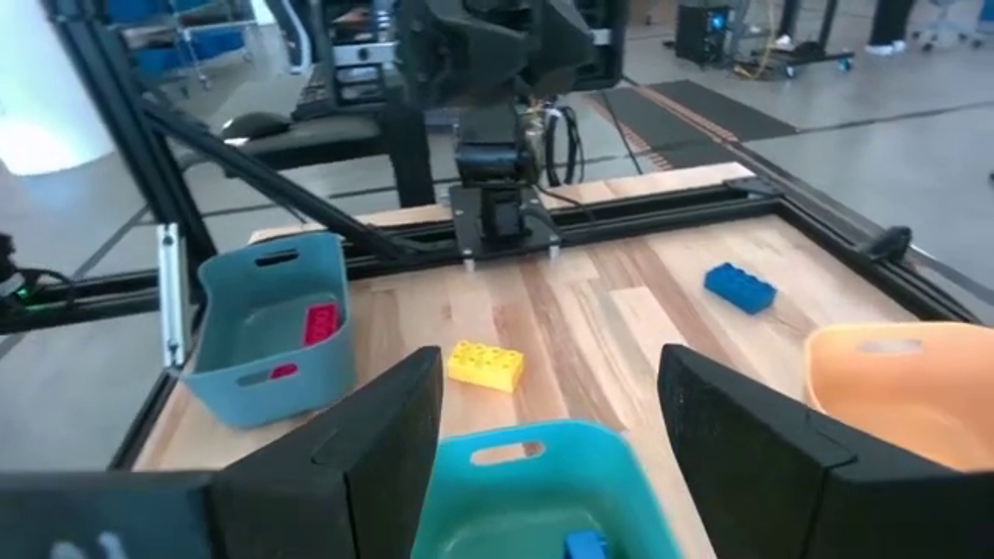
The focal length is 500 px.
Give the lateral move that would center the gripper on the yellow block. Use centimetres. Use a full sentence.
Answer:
The left-right offset of the yellow block with respect to the end effector is 2.8 cm to the left.
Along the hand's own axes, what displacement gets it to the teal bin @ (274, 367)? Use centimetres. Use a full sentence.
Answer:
The fingertips will meet the teal bin @ (274, 367) after a gripper-frame move of 19.3 cm to the left, 14.4 cm down and 24.9 cm forward.
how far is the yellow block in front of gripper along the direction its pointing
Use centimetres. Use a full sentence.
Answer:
Depth-wise, along the approach, the yellow block lies in front of the fingers by 29.8 cm.
